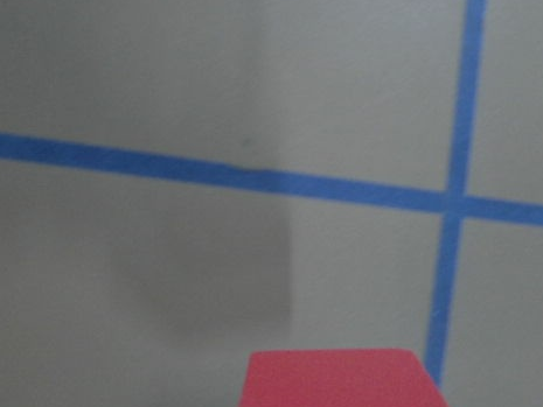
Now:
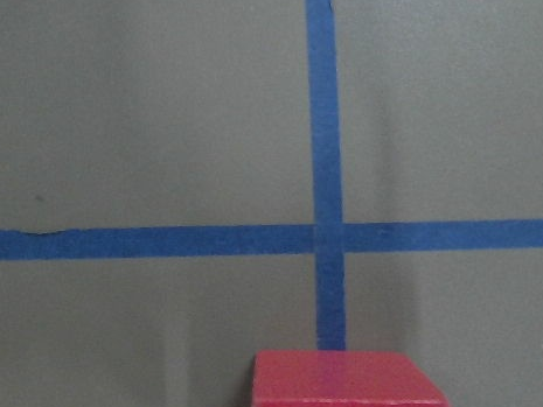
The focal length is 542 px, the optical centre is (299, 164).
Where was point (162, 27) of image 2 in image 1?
[355, 22]
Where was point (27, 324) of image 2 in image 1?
[226, 237]
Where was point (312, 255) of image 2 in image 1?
[439, 217]
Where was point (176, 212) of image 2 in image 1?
[347, 168]
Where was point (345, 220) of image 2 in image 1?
[467, 194]
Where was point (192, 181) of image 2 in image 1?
[361, 146]
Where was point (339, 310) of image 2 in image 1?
[453, 258]
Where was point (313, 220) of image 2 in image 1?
[444, 190]
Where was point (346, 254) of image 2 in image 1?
[463, 220]
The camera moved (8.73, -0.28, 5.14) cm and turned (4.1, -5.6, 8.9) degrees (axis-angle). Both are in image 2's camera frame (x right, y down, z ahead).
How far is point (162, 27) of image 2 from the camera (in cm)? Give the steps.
Match in image 1: (355, 22)
Lens distortion: small
Corrected for the turn = (355, 22) rotated by (-4.1, 5.6, -8.9) degrees = (388, 50)
Shift in x = 388 - 162 = 226 px
Pixels from centre = 388 - 299 = 89 px
Depth = (focal length · move right - pixels from centre · move ahead) / shift = (542 · 8.73 - 89 · 5.14) / 226 = (4731.66 - 457.46) / 226 = 4274.2 / 226 = 18.9 cm
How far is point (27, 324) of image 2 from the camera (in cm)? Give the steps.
Match in image 1: (226, 237)
Lens distortion: small
Corrected for the turn = (226, 237) rotated by (-4.1, 5.6, -8.9) degrees = (294, 283)
Shift in x = 294 - 27 = 267 px
Pixels from centre = 294 - 299 = -5 px
Depth = (focal length · move right - pixels from centre · move ahead) / shift = (542 · 8.73 - (-5) · 5.14) / 267 = (4731.66 - (-25.7)) / 267 = 4757.36 / 267 = 17.8 cm
